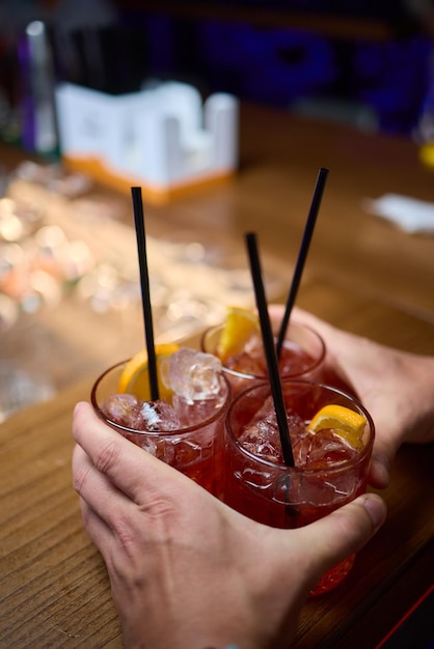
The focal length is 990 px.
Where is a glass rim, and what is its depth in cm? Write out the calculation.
Position in the image: (294, 468)
Edge pixels: (225, 421), (374, 438)
Apparent span = sqrt((374 - 225)^2 + (438 - 421)^2) = 150 px
True span: about 8.0 cm
Depth = focal length * true span / apparent span = 990 * 8.0 / 150 = 52.8 cm
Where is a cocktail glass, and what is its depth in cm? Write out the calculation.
Position in the image: (313, 462)
Edge pixels: (263, 384), (340, 583)
Apparent span = sqrt((340 - 263)^2 + (583 - 384)^2) = 213 px
True span: about 11.9 cm
Depth = focal length * true span / apparent span = 990 * 11.9 / 213 = 55.3 cm
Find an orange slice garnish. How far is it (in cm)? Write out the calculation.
Position in the image: (140, 373)
Edge pixels: (128, 392), (173, 342)
Apparent span = sqrt((173 - 128)^2 + (392 - 342)^2) = 67 px
True span: about 4.2 cm
Depth = focal length * true span / apparent span = 990 * 4.2 / 67 = 62.1 cm
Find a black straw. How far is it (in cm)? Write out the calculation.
Position in the image: (270, 350)
Edge pixels: (249, 232), (289, 464)
Apparent span = sqrt((289 - 249)^2 + (464 - 232)^2) = 235 px
True span: about 12.4 cm
Depth = focal length * true span / apparent span = 990 * 12.4 / 235 = 52.2 cm
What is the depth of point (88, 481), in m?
0.55
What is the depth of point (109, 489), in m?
0.54
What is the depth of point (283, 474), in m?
0.53
